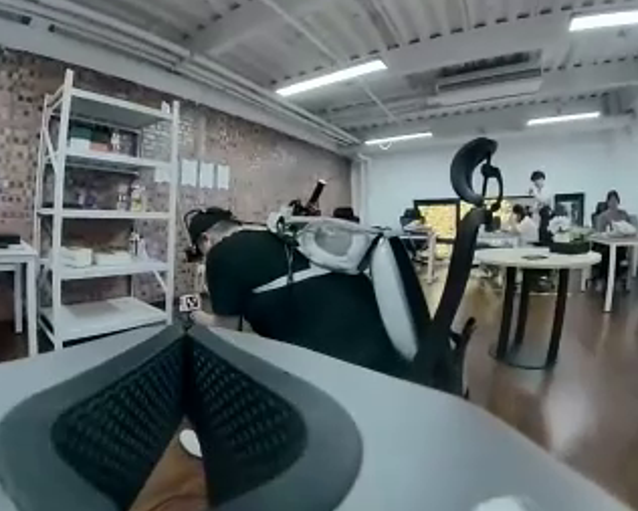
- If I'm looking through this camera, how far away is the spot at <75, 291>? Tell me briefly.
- 1.90 meters from the camera.
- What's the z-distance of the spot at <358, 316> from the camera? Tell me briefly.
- Around 0.87 meters.
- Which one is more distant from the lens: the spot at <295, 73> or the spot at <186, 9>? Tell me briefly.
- Probably the spot at <295, 73>.
